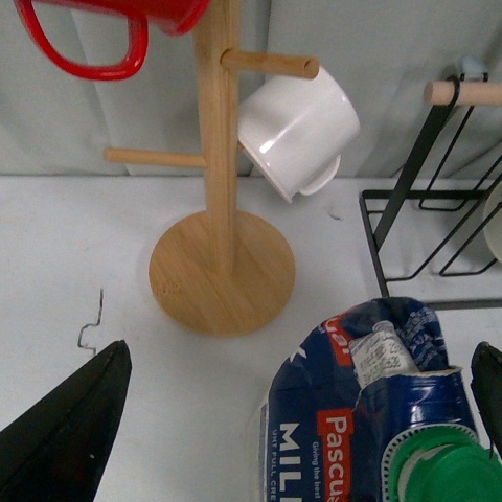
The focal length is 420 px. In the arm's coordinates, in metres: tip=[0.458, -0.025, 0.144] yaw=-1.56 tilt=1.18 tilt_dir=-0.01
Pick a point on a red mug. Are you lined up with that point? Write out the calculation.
Red mug: at (138, 42)
Where the gripper would land if it went straight down: (255, 455)
Offset right in the image ≈ -0.057 m
Offset up in the image ≈ 0.118 m
Image right, in the arm's axes = (cos(yaw), sin(yaw)) = (cos(-1.56), sin(-1.56)) = (0.011, -1.000)
Image up, in the arm's axes = (-sin(yaw), cos(yaw)) = (1.000, 0.011)
Move = offset right × image right + offset up × image up = -0.057 × (0.011, -1.000) + 0.118 × (1.000, 0.011) = (0.117, 0.058) m
Goal = tip + move = (0.458, -0.025) + (0.117, 0.058) = (0.575, 0.033) m
Length of the move = √(0.117² + 0.058²) = 0.131 m
Lined up (within 0.02 m)? 0.131 ≥ 0.02, so no
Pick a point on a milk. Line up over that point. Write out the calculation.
Milk: at (369, 417)
Where the gripper would land if it went straight down: (255, 455)
Offset right in the image ≈ 0.028 m
Offset up in the image ≈ -0.006 m (measured in the arm's xy plane; from this camera angle, the point appears above the landing spot)
Image right, in the arm's axes = (cos(yaw), sin(yaw)) = (cos(-1.56), sin(-1.56)) = (0.011, -1.000)
Image up, in the arm's axes = (-sin(yaw), cos(yaw)) = (1.000, 0.011)
Move = offset right × image right + offset up × image up = 0.028 × (0.011, -1.000) + (-0.006) × (1.000, 0.011) = (-0.006, -0.028) m
Goal = tip + move = (0.458, -0.025) + (-0.006, -0.028) = (0.452, -0.053) m
Length of the move = √((-0.006)² + (-0.028)²) = 0.029 m
Lined up already (within 0.02 m)? 0.029 ≥ 0.02, so no
